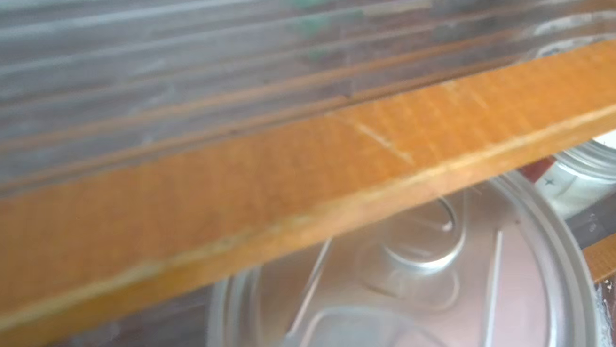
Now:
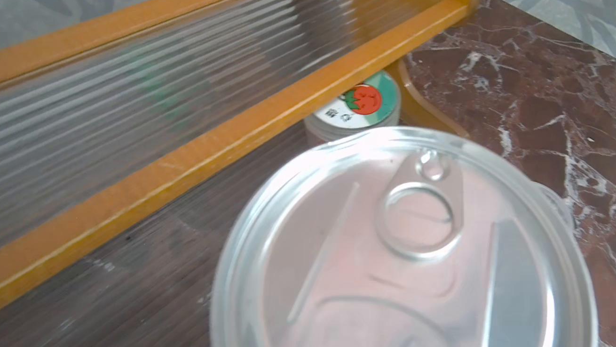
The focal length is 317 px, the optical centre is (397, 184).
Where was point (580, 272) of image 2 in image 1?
moved
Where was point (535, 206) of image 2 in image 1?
moved
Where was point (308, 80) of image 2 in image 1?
out of view
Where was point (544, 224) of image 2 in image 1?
moved
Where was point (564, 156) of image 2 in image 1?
out of view
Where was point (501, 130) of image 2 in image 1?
out of view
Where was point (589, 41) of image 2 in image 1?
out of view
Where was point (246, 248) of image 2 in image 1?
moved
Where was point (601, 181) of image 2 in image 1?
out of view
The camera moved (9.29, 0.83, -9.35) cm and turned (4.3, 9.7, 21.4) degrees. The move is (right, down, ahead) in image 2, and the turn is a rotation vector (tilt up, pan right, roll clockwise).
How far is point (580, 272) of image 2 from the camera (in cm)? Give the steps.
In image 1: it moved, so can't triangulate
Estimated depth ≈ 6.8 cm
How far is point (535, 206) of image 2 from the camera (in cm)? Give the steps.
In image 1: it moved, so can't triangulate
Estimated depth ≈ 7.7 cm
